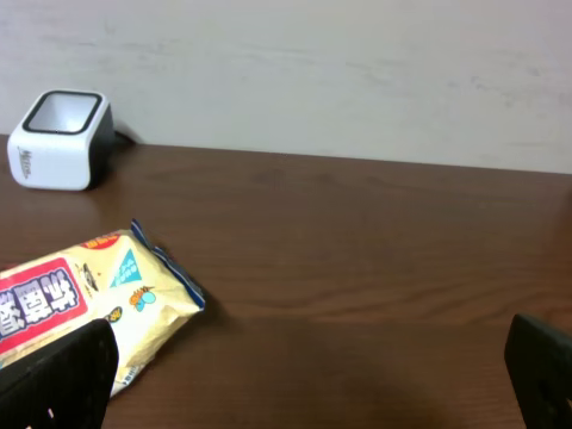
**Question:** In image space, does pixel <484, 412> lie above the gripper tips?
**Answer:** No.

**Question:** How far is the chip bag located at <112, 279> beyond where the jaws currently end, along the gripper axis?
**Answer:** Approx. 15.1 centimeters.

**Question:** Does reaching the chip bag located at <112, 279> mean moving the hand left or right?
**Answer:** Left.

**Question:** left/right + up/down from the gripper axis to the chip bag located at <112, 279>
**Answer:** 13.4 centimeters left, then 8.2 centimeters down.

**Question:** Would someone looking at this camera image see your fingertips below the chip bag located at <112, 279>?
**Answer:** Yes.

